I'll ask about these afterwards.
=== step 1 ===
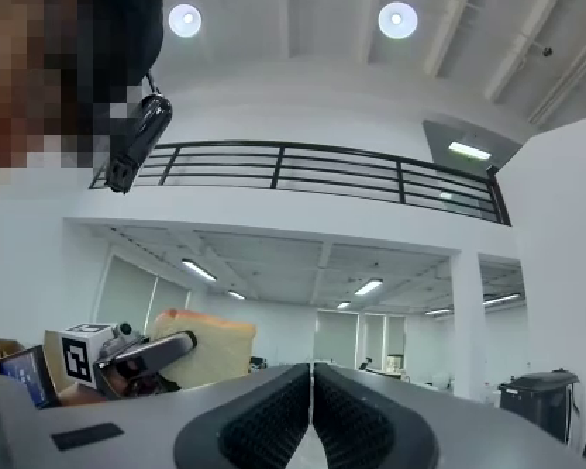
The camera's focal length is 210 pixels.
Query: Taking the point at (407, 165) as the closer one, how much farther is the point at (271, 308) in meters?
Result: 4.27 m.
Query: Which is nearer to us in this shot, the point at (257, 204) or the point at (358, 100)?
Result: The point at (257, 204).
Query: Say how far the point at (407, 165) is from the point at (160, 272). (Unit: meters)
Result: 5.68 m.
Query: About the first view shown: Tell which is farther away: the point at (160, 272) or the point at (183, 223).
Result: The point at (160, 272).
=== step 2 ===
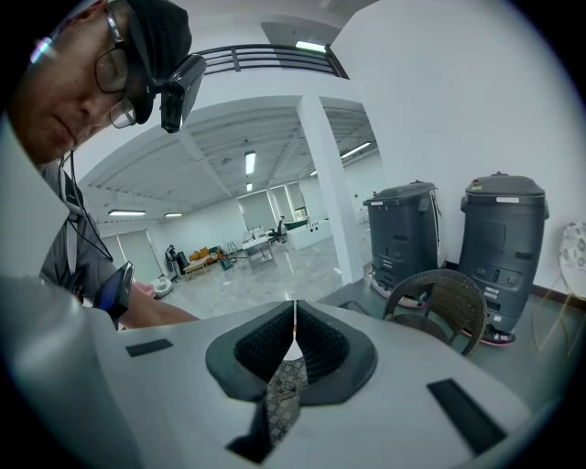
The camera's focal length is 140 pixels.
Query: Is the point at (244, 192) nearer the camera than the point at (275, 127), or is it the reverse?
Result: The point at (275, 127).
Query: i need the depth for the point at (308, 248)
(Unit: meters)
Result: 4.52 m.
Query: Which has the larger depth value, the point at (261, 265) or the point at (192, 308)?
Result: The point at (261, 265).
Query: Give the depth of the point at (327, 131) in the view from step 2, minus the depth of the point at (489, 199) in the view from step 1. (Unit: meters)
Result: -1.02 m.
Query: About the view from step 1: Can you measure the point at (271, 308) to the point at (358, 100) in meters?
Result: 6.29 m.
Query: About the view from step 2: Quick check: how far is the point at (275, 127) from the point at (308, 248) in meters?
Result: 3.49 m.
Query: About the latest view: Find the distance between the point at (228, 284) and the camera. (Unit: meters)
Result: 3.30 m.
